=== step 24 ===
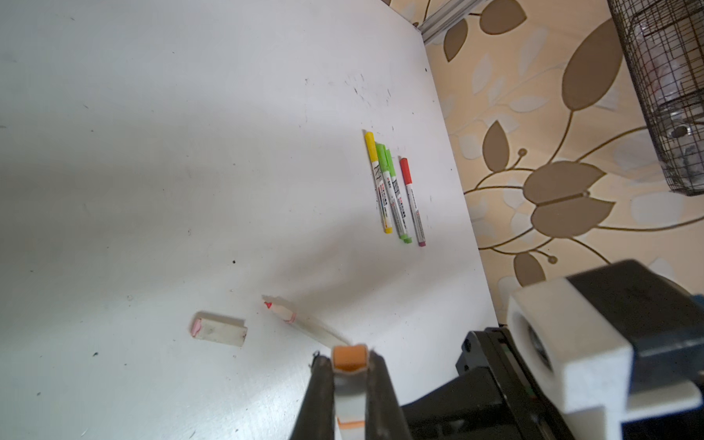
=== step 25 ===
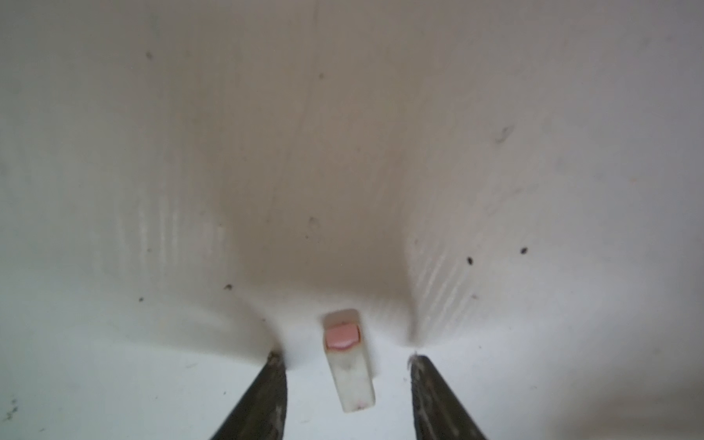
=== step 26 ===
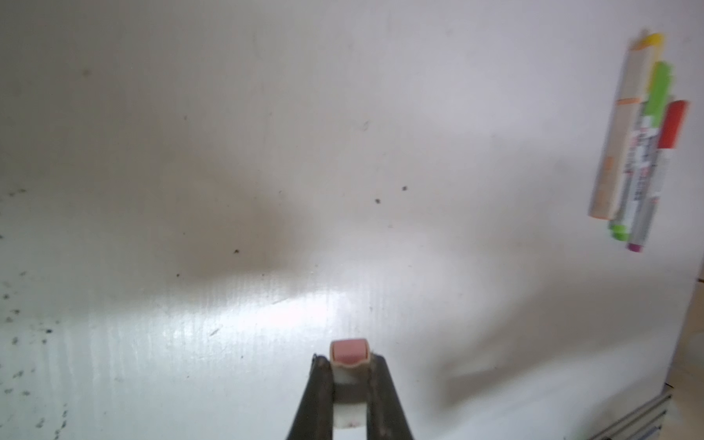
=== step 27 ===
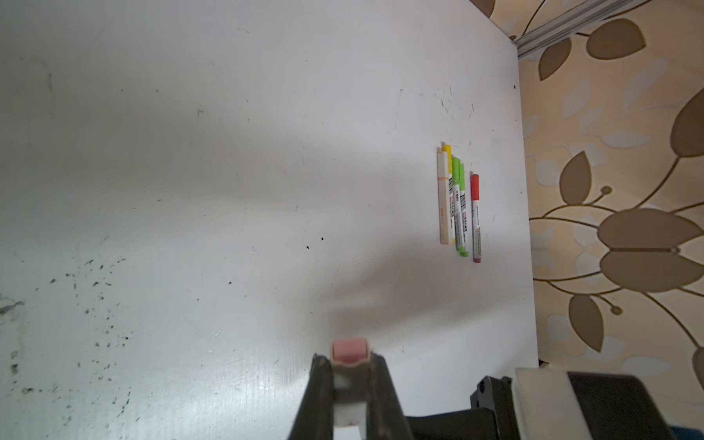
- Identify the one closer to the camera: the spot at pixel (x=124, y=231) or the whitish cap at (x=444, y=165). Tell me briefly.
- Going with the spot at pixel (x=124, y=231).
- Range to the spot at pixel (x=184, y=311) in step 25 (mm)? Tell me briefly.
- Maybe 80 mm.
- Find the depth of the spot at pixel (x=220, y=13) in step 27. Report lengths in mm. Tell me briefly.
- The depth is 226 mm.
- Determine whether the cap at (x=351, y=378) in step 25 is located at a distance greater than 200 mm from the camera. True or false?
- False
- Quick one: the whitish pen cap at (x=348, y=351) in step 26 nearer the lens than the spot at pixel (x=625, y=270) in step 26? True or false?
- True
